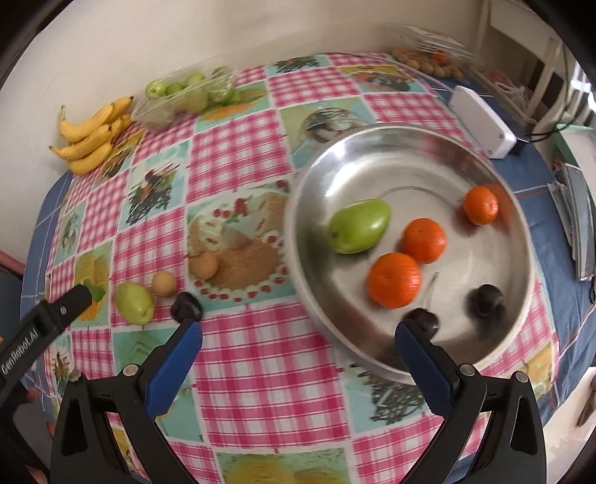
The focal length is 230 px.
the green fruit at (357, 227) width (inches) = 1.4
distance camera to the green fruit at (357, 227) (inches) = 6.2
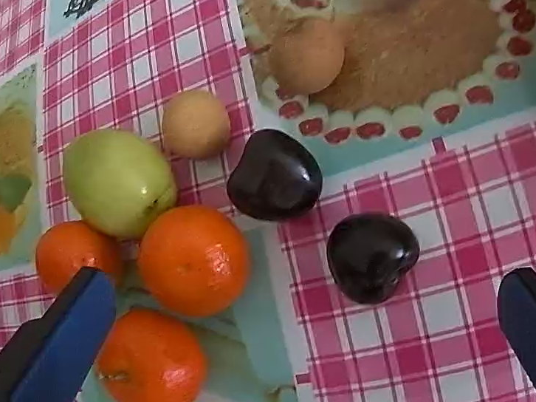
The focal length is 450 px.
the dark cherry at (373, 252) width (inches) = 1.0
distance camera to the dark cherry at (373, 252) (inches) = 4.8
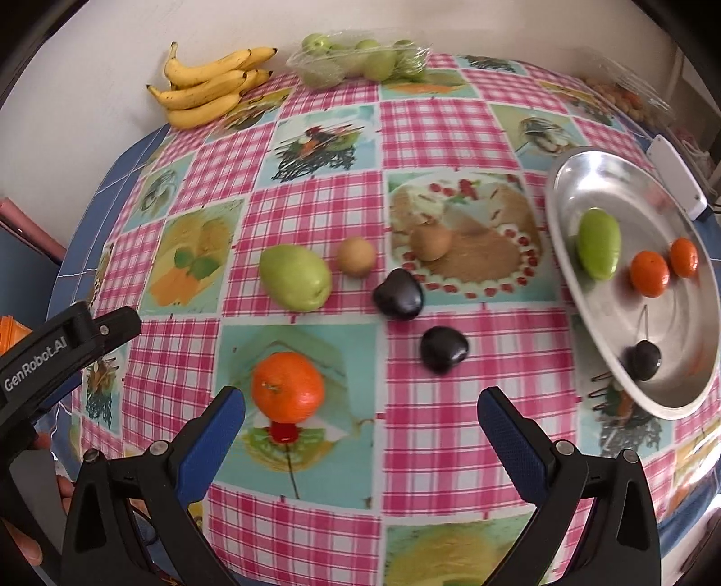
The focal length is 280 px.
distance camera to the green fruit at (294, 275) (inches) = 6.0
